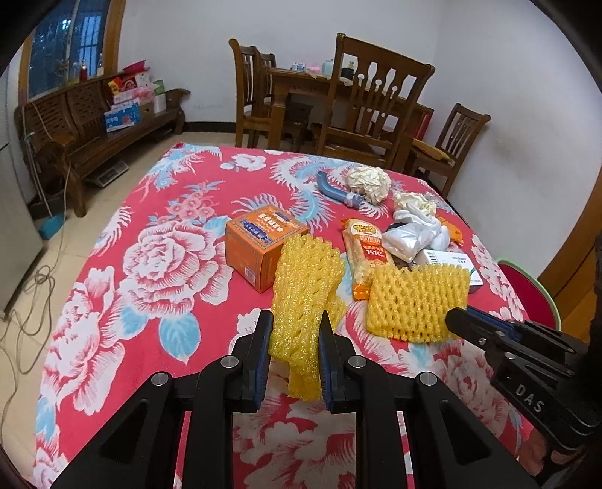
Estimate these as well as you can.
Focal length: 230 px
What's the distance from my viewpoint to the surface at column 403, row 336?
about 16.3 cm
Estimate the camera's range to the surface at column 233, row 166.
about 34.2 cm
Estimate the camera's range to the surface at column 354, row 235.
about 22.4 cm
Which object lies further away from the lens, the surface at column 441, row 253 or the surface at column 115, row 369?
the surface at column 441, row 253
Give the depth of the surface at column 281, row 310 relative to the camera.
about 11.0 cm
